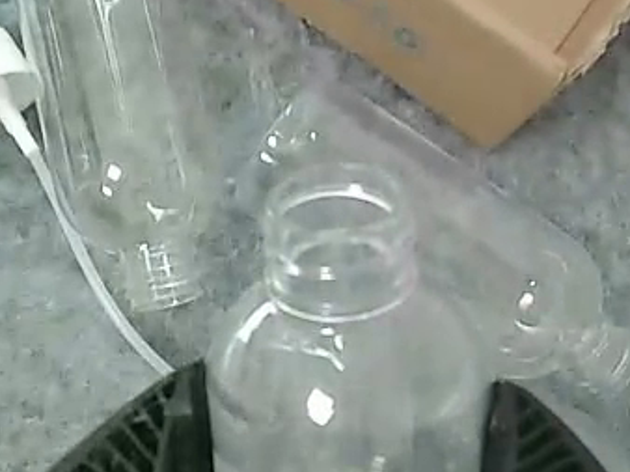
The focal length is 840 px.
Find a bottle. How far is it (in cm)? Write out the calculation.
Pixel: (109, 51)
Edges: (42, 97), (194, 68)
Size in pixels = √((194 - 42)² + (97 - 68)²) = 155 px
True size ≈ 4.3 cm
Distance from the camera = focal length · true size / size in pixels = 840 · 4.3 / 155 = 23.3 cm
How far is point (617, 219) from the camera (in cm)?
25.4
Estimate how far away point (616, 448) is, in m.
0.238
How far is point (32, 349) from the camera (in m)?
0.220
